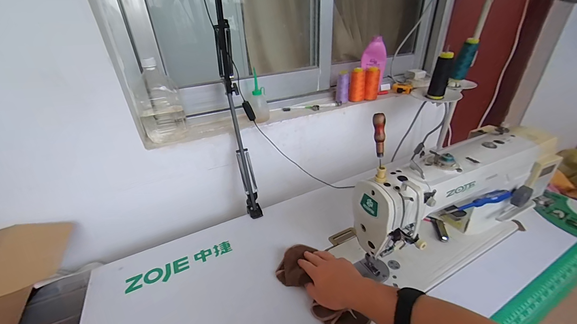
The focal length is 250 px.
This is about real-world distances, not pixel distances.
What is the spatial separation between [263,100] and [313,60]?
23.7 cm

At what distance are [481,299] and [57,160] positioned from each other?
4.137ft

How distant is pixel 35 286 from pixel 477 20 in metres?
1.270

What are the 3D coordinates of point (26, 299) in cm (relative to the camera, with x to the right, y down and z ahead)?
(-55.0, 29.0, 51.6)

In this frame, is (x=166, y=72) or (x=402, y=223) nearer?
(x=402, y=223)

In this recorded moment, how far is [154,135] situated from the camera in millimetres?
632

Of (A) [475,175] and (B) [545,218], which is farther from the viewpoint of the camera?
(B) [545,218]

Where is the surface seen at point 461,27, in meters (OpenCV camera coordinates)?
(0.541, -0.421, 0.769)

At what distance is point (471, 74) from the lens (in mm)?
936

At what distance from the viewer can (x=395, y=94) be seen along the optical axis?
2.908ft

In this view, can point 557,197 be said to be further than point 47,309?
Yes

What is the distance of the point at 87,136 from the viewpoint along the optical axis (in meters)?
0.679

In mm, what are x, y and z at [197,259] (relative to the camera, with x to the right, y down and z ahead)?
(-209, 225, 565)

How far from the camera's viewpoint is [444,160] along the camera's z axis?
0.468 m

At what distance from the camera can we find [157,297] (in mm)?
495

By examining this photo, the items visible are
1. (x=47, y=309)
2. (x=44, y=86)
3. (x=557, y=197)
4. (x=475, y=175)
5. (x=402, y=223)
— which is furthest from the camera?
(x=557, y=197)

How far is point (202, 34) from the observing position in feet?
2.489

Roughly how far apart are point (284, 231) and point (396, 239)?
30.2 cm

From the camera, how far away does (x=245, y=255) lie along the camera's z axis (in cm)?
58.0

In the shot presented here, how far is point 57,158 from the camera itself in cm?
65.3

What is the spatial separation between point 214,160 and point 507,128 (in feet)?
2.423

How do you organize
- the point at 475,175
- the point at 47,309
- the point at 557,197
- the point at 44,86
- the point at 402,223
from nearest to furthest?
the point at 402,223 → the point at 475,175 → the point at 47,309 → the point at 44,86 → the point at 557,197

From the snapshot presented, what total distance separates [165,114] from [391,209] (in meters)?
0.580
